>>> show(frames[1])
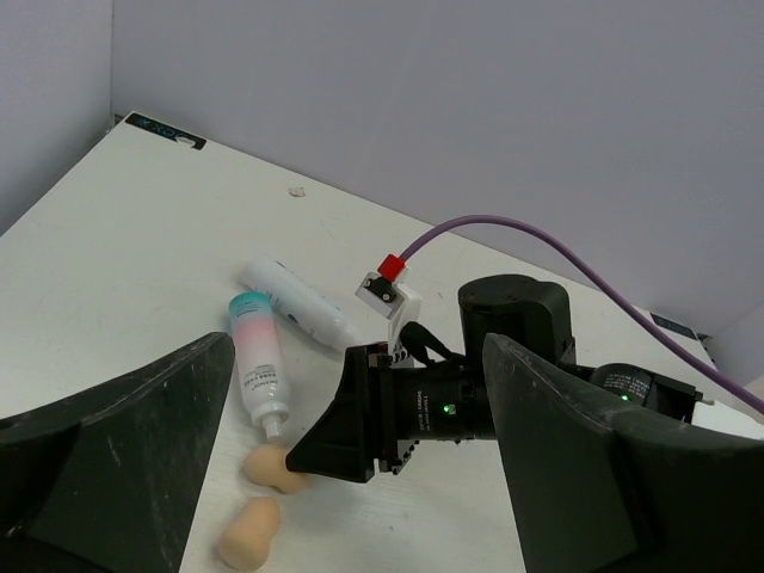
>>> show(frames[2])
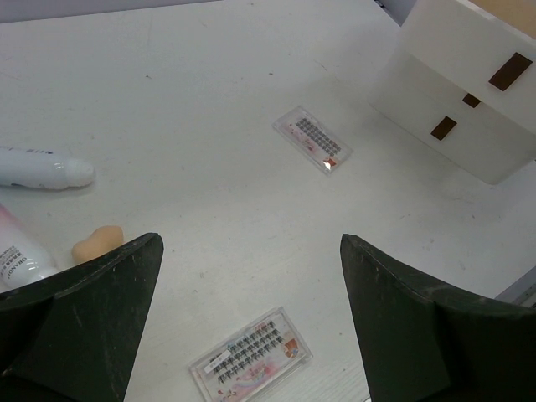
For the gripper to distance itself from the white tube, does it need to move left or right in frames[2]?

Right.

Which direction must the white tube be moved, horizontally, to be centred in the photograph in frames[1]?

Right.

